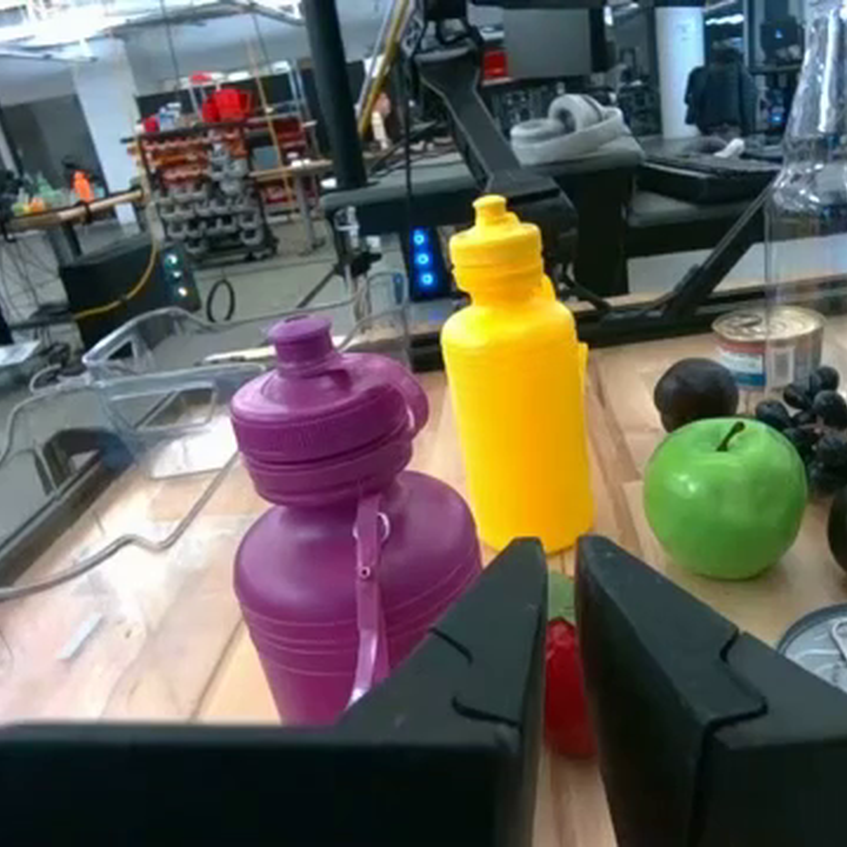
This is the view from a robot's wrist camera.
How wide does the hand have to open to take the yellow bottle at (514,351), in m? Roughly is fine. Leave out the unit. 0.07
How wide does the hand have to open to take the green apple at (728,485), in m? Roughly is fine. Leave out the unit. 0.08
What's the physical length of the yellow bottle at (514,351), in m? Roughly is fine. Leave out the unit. 0.19
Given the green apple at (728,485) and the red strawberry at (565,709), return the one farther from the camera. green apple
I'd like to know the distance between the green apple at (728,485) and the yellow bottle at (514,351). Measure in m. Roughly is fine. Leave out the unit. 0.12
